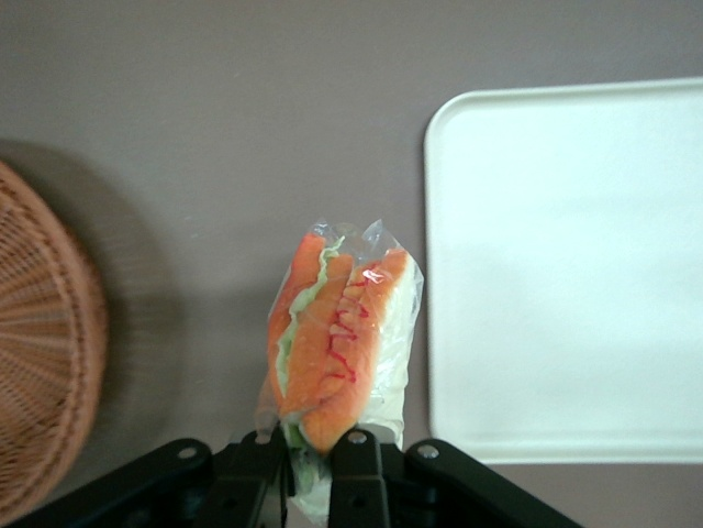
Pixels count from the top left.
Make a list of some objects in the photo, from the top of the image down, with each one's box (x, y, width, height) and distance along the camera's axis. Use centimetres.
1. white tray: [425, 79, 278, 384]; 30.0 cm
2. brown wicker basket: [0, 163, 107, 361]; 31.8 cm

